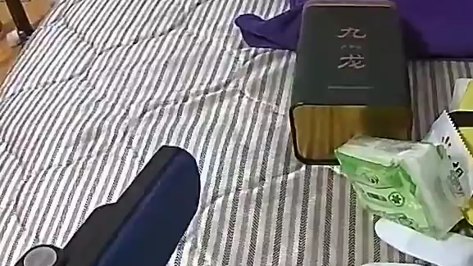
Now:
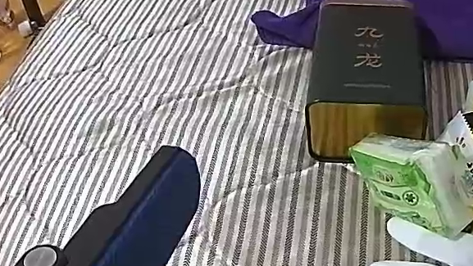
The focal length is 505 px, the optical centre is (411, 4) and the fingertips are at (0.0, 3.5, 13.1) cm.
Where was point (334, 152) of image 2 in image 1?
[320, 155]
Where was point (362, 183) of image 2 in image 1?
[349, 185]
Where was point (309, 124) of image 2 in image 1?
[294, 127]
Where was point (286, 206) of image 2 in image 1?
[274, 210]
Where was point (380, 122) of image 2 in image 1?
[366, 123]
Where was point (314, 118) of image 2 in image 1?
[299, 121]
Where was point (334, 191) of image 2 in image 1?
[322, 194]
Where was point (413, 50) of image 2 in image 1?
[397, 50]
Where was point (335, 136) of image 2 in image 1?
[321, 138]
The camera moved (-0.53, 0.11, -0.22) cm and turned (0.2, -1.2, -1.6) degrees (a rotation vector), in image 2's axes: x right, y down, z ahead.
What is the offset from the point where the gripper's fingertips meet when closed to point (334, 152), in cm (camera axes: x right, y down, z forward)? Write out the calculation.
In image 1: (320, 155)
Lens distortion: small
With the camera's turn undone = (320, 155) rotated by (-0.2, 1.2, 1.6) degrees = (327, 154)
Parallax in x = 327 − 334 = -7 px, too small to triangulate
Depth by eye ≈ 34.1 cm
Right of the camera ≈ -5.5 cm
Down from the camera ≈ 10.4 cm
From the fingertips = (right, down, depth) − fingertips = (-5.5, 10.4, 34.1) − (0.0, 3.5, 13.1) = (-5.5, 6.9, 21.0) cm
Would the fingertips close on that exact spot? no
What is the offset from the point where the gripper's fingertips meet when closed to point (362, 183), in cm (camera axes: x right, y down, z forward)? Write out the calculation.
In image 1: (349, 185)
Lens distortion: too large to triangulate
Depth by eye ≈ 33.4 cm
Right of the camera ≈ -3.4 cm
Down from the camera ≈ 12.4 cm
From the fingertips = (right, down, depth) − fingertips = (-3.4, 12.4, 33.4) − (0.0, 3.5, 13.1) = (-3.4, 8.9, 20.3) cm
Would the fingertips close on that exact spot? no
